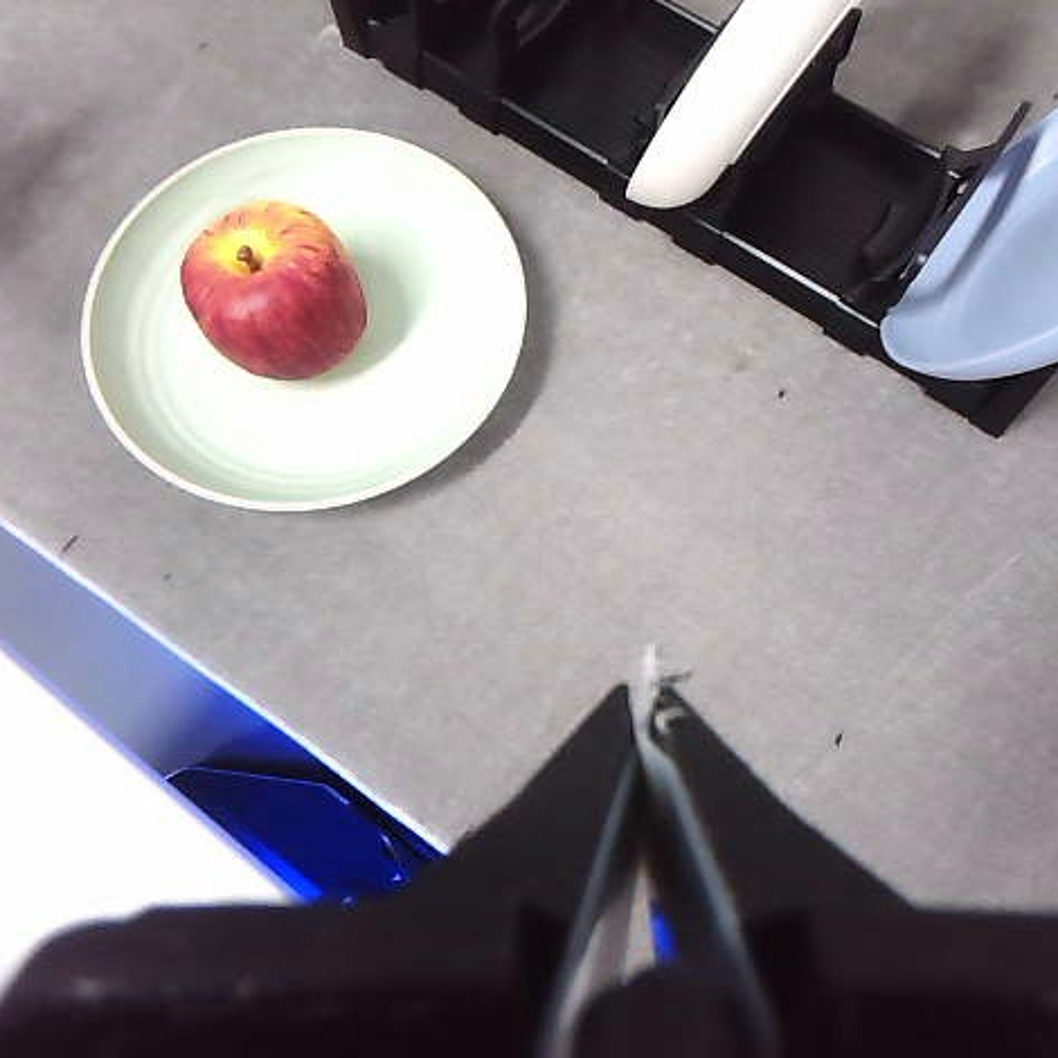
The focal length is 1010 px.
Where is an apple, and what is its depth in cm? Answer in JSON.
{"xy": [271, 280], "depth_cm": 41.9}
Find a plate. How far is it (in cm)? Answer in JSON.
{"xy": [235, 437], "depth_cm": 46.4}
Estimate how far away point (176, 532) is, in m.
0.455
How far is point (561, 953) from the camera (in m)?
0.072
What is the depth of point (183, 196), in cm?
48.7
